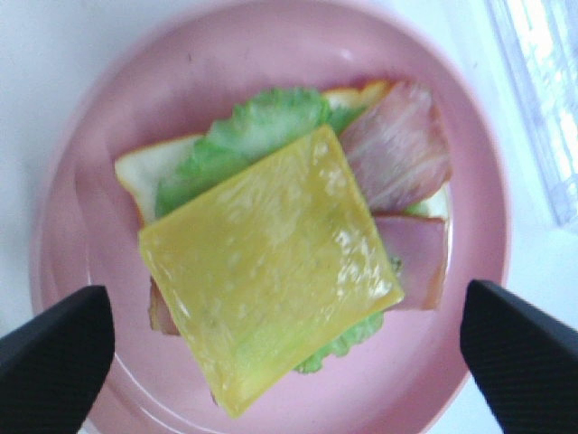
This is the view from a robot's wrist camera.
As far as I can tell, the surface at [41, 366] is 8.8 cm from the camera.
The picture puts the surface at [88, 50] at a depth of 17.6 cm.
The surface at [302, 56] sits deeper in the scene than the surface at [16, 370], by 11.6 cm.
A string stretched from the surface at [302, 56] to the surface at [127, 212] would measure 10.0 cm.
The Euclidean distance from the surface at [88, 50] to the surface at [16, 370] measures 13.4 cm.
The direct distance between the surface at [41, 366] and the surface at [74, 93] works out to 12.1 cm.
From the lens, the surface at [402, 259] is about 19.0 cm away.
